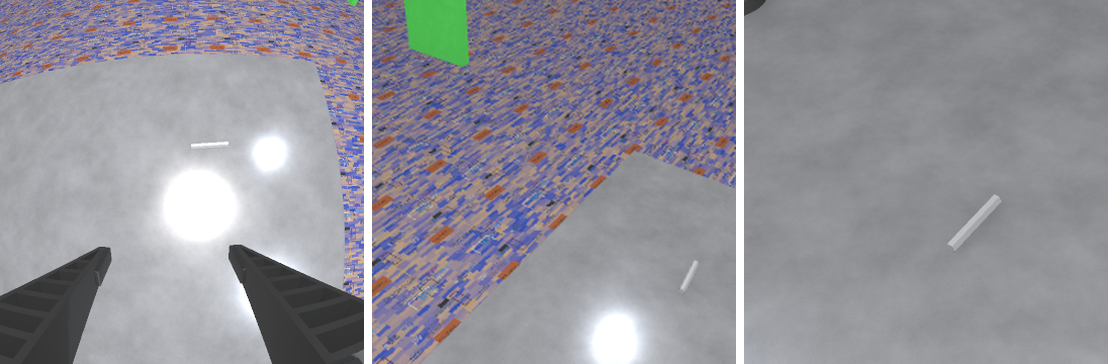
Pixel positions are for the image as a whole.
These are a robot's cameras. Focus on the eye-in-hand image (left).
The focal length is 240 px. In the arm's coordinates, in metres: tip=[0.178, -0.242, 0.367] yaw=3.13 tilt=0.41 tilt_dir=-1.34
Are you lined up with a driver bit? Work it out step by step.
Driver bit: at (209, 145)
Going straight down, the gripper lands at: (187, 240)
Error right in the picture ≈ 0.043 m
Error up in the picture ≈ 0.157 m
Picture right, in the arm's axes = (cos(yaw), sin(yaw)) = (cos(3.13), sin(3.13)) = (-1.000, 0.012)
Picture up, in the arm's axes = (-sin(yaw), cos(yaw)) = (-0.012, -1.000)
Move = error right × picture right + error up × picture up = 0.043 × (-1.000, 0.012) + 0.157 × (-0.012, -1.000) = (-0.045, -0.156) m
Target = tip + move = (0.178, -0.242) + (-0.045, -0.156) = (0.133, -0.398) m
Length of the move = √((-0.045)² + (-0.156)²) = 0.162 m
Lined up (within 0.02 m)? 0.162 ≥ 0.02, so no
